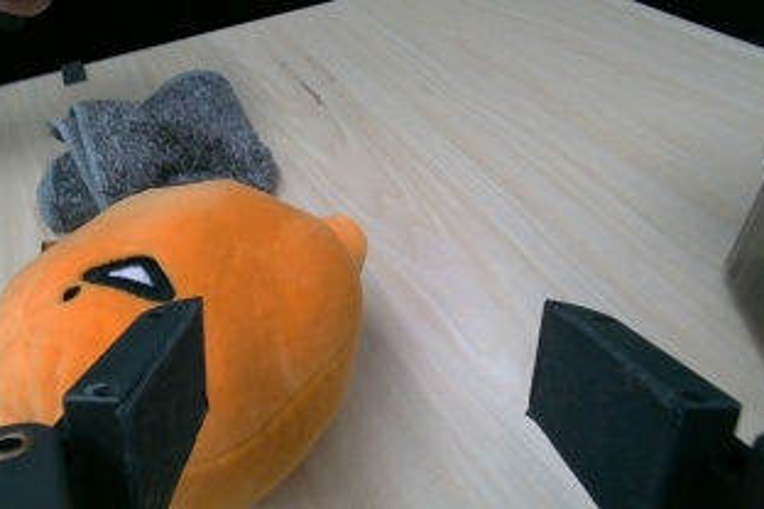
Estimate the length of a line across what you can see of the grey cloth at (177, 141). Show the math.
Real span ~ 13.9 cm
Opposite edges: (49, 167), (254, 127)
Span in pixels = sqrt((254 - 49)**2 + (167 - 127)**2) = 209 px
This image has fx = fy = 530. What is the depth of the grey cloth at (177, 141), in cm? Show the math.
Distance = focal length * real span / span in pixels = 530 * 13.9 / 209 = 35.2 cm
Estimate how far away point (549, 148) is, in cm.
35.6
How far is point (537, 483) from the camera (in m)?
0.21
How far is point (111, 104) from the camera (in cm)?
33.1
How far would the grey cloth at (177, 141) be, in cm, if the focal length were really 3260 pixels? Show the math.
Distance = focal length * real span / span in pixels = 3260 * 13.9 / 209 = 216.8 cm
